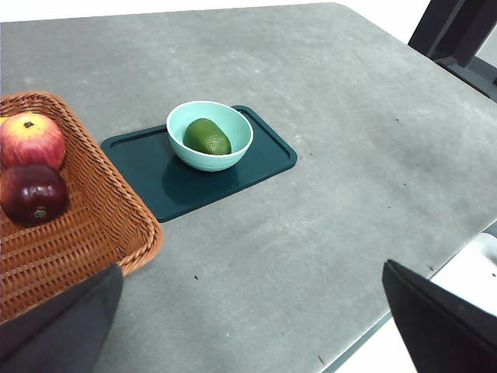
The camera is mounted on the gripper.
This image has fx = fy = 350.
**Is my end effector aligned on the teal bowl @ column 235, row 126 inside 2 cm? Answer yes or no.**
No.

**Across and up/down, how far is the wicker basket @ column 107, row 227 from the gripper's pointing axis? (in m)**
0.167 m left; 0.112 m down.

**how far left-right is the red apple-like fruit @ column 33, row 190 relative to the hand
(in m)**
0.223 m left.

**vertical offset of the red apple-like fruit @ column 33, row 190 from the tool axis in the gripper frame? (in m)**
0.058 m down.

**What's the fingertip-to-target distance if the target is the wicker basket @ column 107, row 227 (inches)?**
12.8 in.

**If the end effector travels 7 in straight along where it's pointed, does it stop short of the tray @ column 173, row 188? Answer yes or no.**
Yes.

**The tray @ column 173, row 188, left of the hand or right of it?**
Left.

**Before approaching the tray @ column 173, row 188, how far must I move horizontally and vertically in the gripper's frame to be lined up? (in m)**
0.110 m left; 0.098 m down.

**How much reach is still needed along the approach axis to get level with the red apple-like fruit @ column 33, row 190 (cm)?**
22.8 cm.

